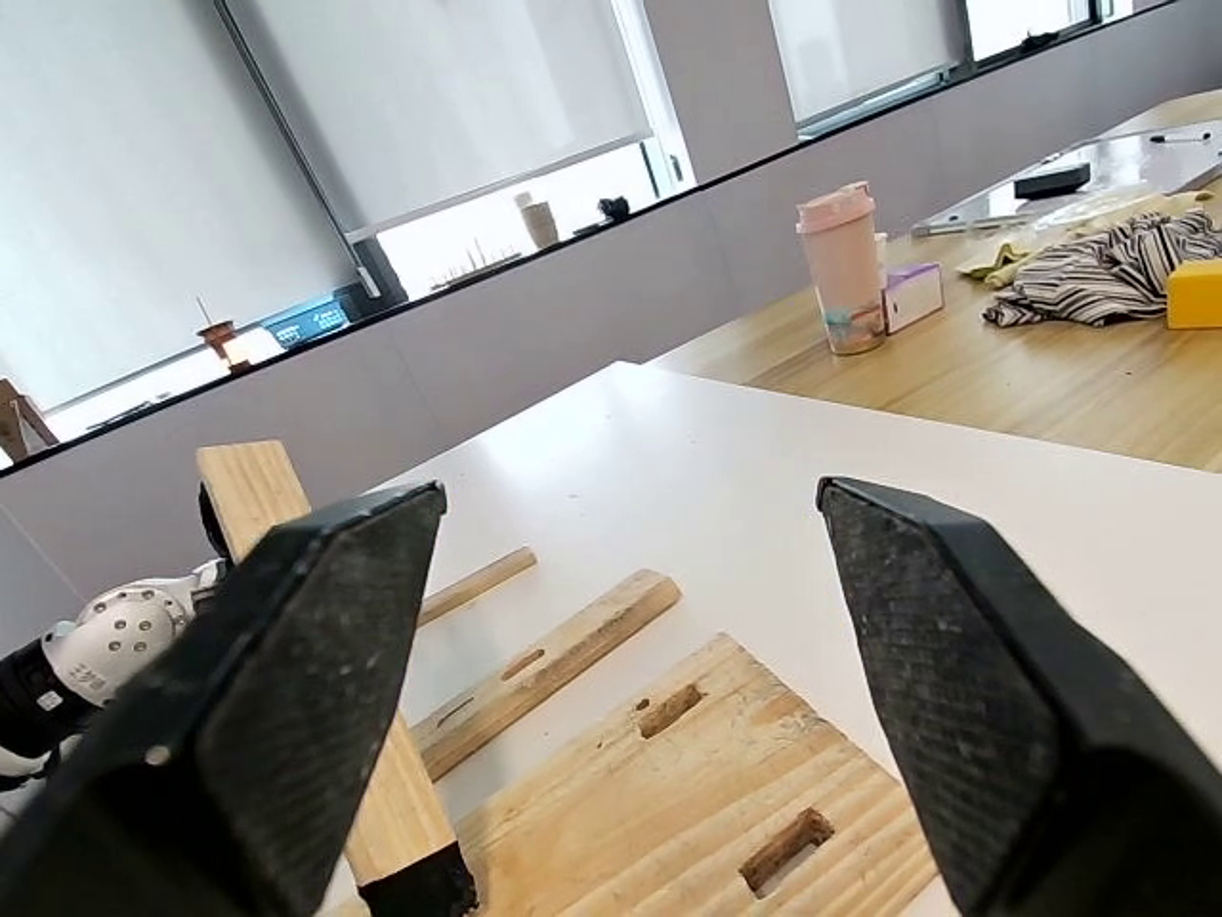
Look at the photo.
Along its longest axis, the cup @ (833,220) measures 0.181m.
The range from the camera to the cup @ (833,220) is 0.627m.
